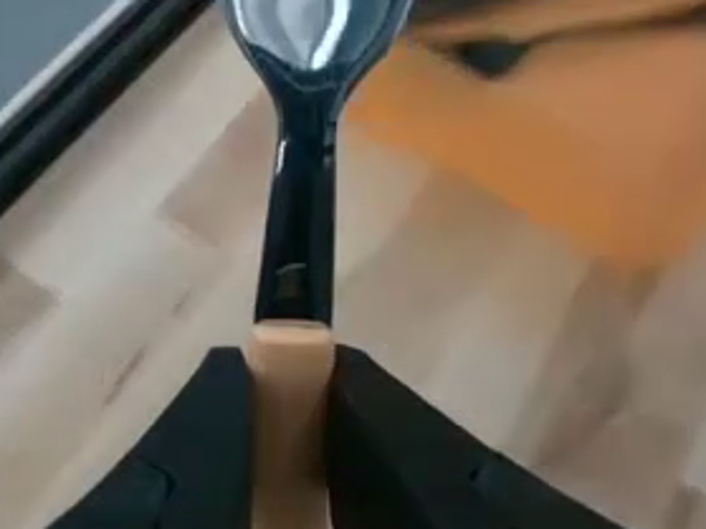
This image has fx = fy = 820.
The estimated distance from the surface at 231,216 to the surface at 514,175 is 5 in.
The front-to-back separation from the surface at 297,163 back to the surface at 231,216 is 10 in.
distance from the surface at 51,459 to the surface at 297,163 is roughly 9 in
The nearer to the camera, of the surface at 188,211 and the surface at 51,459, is the surface at 51,459.
